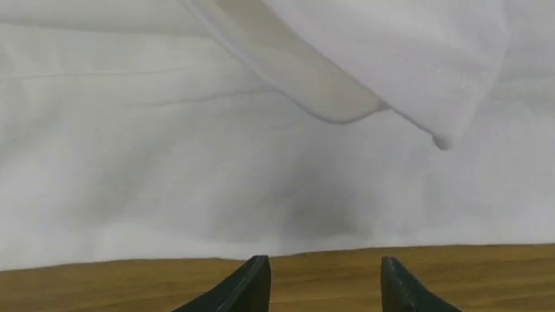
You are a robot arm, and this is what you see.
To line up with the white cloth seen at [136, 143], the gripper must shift left.
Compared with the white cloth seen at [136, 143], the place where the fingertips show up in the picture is lower.
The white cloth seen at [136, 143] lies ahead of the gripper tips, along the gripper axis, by 3 cm.
